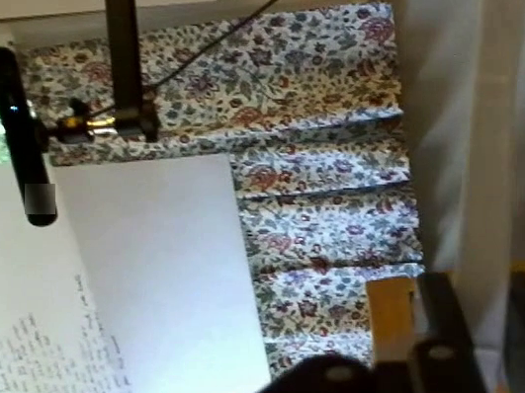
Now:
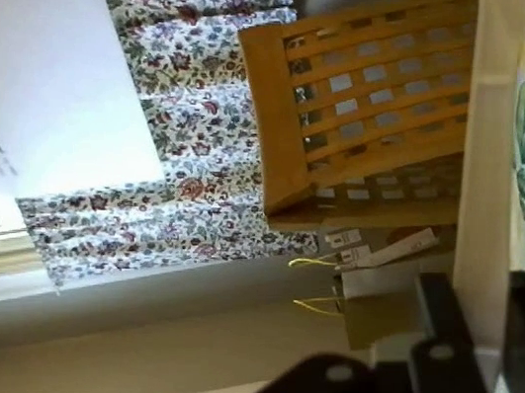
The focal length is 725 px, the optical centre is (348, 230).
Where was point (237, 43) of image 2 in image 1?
[364, 294]
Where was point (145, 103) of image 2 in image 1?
[269, 346]
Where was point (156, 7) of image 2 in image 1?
[291, 256]
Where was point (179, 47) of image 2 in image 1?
[308, 295]
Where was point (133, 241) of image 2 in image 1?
out of view
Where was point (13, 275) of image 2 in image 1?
out of view
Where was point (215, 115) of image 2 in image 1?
hidden
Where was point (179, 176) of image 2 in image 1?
out of view
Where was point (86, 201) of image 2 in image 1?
out of view
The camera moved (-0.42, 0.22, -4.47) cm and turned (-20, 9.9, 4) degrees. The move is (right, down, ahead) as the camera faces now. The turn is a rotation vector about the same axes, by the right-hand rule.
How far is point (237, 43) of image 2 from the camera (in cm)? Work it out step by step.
In image 1: (364, 294)
Lens distortion: small
Without the rotation = (364, 294) rotated by (20, -9.9, -4) degrees = (231, 38)
Disparity in x = 231 - 237 = -6 px, too small to triangulate
Depth ~ 142.4 cm
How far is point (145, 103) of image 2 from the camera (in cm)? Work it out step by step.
In image 1: (269, 346)
Lens distortion: small
Without the rotation = (269, 346) rotated by (20, -9.9, -4) degrees = (136, 99)
Disparity in x = 136 - 145 = -9 px, too small to triangulate
Depth ~ 147.0 cm
